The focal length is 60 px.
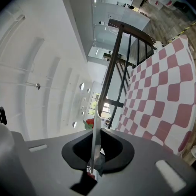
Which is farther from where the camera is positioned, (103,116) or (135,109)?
(103,116)

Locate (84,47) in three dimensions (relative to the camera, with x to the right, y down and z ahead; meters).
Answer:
(-0.602, -2.235, 2.082)

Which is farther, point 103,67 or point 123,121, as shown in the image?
point 103,67

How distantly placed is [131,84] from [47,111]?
3904mm

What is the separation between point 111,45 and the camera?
3.105 meters

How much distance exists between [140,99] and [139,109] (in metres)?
0.087

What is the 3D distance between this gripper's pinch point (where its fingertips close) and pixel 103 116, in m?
6.540

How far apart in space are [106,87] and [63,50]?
2839mm

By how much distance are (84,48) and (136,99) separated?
9.729 feet

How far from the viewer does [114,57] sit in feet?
2.278

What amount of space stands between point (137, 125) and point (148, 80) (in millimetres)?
346

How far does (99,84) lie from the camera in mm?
5971

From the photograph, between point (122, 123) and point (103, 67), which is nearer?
point (122, 123)

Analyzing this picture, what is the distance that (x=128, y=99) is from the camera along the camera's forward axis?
0.572 meters

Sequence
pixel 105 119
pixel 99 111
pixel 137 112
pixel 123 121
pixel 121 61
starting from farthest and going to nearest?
pixel 105 119 > pixel 121 61 > pixel 99 111 > pixel 123 121 > pixel 137 112

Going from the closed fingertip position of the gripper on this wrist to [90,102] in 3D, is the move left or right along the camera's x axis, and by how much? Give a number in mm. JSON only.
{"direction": "left", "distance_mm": 851}

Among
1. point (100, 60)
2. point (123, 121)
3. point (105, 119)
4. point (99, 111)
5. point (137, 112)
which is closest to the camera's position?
point (137, 112)

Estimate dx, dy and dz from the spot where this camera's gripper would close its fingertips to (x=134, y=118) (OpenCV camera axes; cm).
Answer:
(29.1, 10.5, 28.5)

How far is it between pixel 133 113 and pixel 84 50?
3.090 meters

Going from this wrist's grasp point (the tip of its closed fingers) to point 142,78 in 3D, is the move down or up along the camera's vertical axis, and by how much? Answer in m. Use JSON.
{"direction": "up", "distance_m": 0.224}

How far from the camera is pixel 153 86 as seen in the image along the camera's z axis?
286mm

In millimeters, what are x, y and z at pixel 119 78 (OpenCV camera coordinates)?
(871, -788, 2149)

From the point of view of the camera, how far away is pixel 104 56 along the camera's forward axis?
80.90 inches

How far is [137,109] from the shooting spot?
0.388m

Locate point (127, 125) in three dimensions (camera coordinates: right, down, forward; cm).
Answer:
(26.3, 25.0, 45.6)

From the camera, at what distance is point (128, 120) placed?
460 mm
